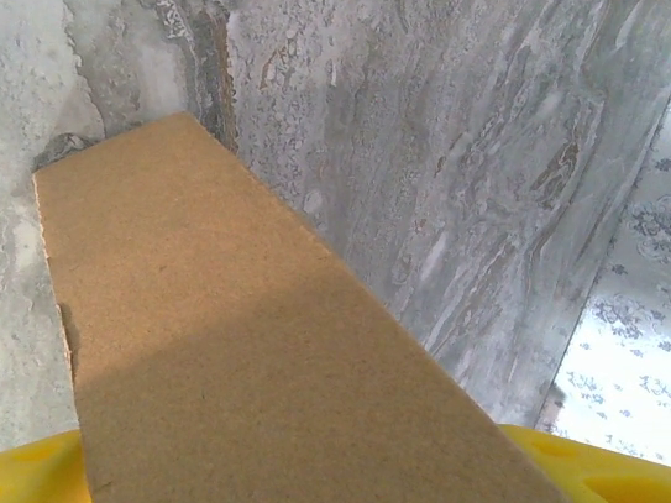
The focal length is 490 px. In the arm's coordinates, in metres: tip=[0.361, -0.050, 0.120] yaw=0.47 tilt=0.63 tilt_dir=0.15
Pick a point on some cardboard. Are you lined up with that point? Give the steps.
Cardboard: pixel (267, 424)
Going straight down, the gripper lands at: (109, 219)
Offset right in the image ≈ -0.009 m (measured in the arm's xy plane; from this camera angle, the point appears right of the landing spot)
Offset up in the image ≈ 0.027 m (measured in the arm's xy plane; from this camera angle, the point appears below the landing spot)
Image right, in the arm's axes = (cos(yaw), sin(yaw)) = (cos(0.47), sin(0.47)) = (0.892, 0.453)
Image up, in the arm's axes = (-sin(yaw), cos(yaw)) = (-0.453, 0.892)
Move = offset right × image right + offset up × image up = -0.009 × (0.892, 0.453) + 0.027 × (-0.453, 0.892) = (-0.020, 0.020) m
Target = tip + move = (0.361, -0.050) + (-0.020, 0.020) = (0.341, -0.030) m
Distance to move = √((-0.020)² + 0.020²) = 0.028 m
Lined up (within 0.02 m)? 0.028 ≥ 0.02, so no
